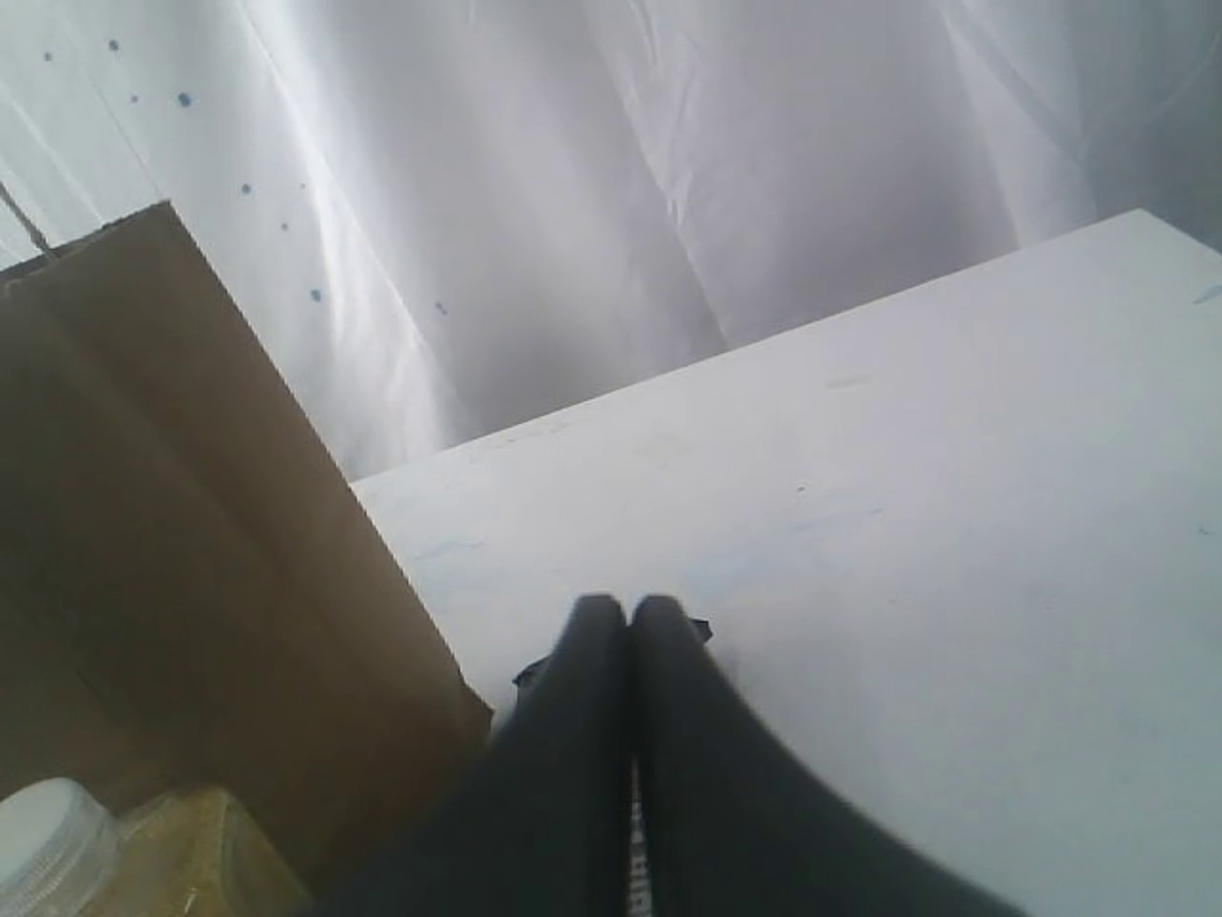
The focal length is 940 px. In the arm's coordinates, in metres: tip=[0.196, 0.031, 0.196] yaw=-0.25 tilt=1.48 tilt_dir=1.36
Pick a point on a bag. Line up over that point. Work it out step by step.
Bag: pixel (174, 575)
Where the gripper would land: below the picture
Error right in the picture: about -0.162 m
Error up in the picture: about 0.157 m
Picture right, in the arm's axes = (cos(yaw), sin(yaw)) = (cos(-0.25), sin(-0.25)) = (0.969, -0.247)
Picture up, in the arm's axes = (-sin(yaw), cos(yaw)) = (0.247, 0.969)
Move = error right * picture right + error up * picture up = -0.162 * (0.969, -0.247) + 0.157 * (0.247, 0.969) = (-0.118, 0.192) m
Goal = tip + move = (0.196, 0.031) + (-0.118, 0.192) = (0.078, 0.223) m
Length of the move = sqrt((-0.118)^2 + 0.192^2) = 0.225 m
Lined up before moving (within 0.02 m)? 0.225 >= 0.02, so no
